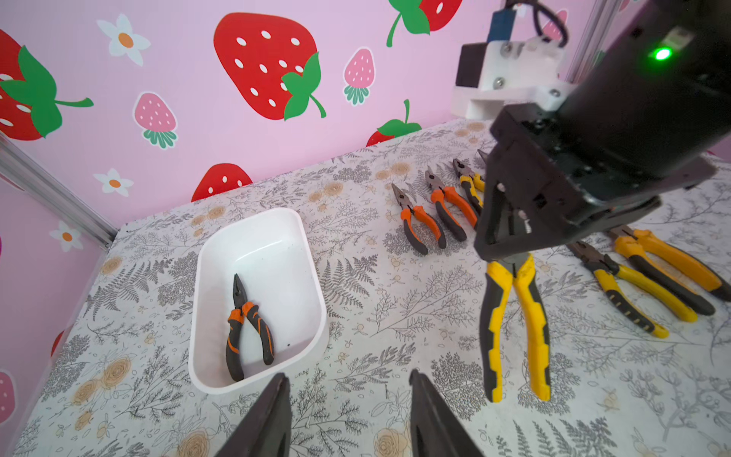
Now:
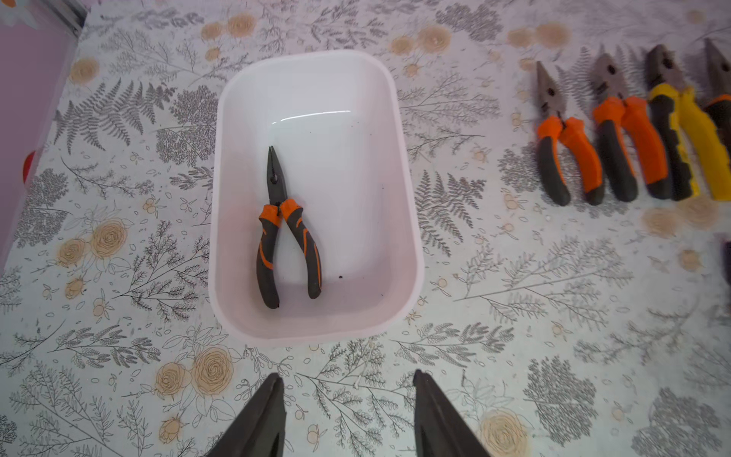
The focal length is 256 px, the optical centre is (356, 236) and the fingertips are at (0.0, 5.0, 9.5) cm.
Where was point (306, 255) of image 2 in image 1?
[260, 333]
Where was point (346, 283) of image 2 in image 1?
[291, 348]
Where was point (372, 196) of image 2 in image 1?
[305, 285]
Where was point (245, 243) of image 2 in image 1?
[218, 343]
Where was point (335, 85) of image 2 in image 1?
[272, 228]
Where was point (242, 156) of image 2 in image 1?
[217, 286]
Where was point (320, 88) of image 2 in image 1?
[263, 232]
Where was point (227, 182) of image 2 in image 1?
[205, 306]
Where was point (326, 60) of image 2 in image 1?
[263, 217]
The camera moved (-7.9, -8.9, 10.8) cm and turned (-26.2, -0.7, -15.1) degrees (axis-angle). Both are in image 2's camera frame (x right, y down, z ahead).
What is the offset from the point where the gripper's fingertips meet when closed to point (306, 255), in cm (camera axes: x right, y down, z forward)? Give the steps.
In image 1: (260, 333)
Lens distortion: small, but non-square pixels can throw off triangulation
Depth by eye ~ 23.0 cm
Right of the camera = (x - centre x) * depth / focal length = (306 - 356) * 23.0 / 256 = -4.5 cm
Down from the camera = (y - centre y) * depth / focal length = (255 - 236) * 23.0 / 256 = 1.7 cm
From the fingertips = (right, down, depth) - fingertips = (-4.5, 1.7, 23.0) - (0.0, 5.0, 9.5) = (-4.5, -3.3, 13.5) cm
Between the fingers? no
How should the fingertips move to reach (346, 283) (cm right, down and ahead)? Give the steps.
In image 1: (291, 348)
Lens distortion: small, but non-square pixels can throw off triangulation
Depth by eye ~ 24.2 cm
Right of the camera ~ -1.0 cm
Down from the camera ~ 4.2 cm
From the fingertips = (right, down, depth) - fingertips = (-1.0, 4.2, 24.2) - (0.0, 5.0, 9.5) = (-1.0, -0.8, 14.7) cm
Between the fingers? no
